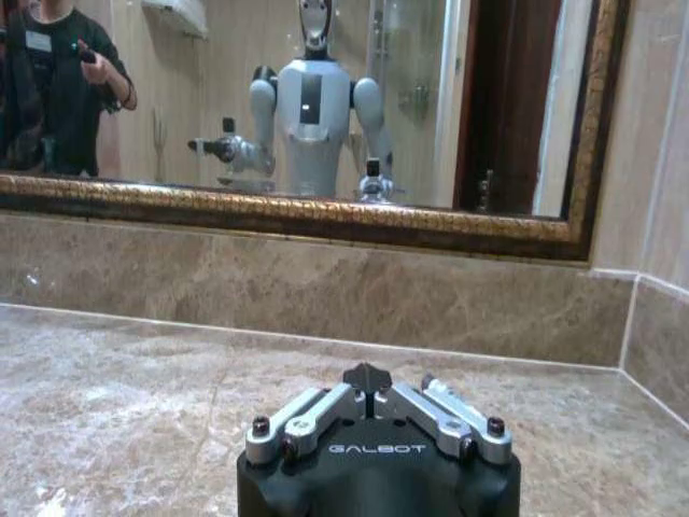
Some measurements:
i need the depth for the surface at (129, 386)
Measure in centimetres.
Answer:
45.0cm
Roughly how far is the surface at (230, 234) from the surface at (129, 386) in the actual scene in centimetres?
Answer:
22.3cm
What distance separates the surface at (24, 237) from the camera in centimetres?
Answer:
61.5cm
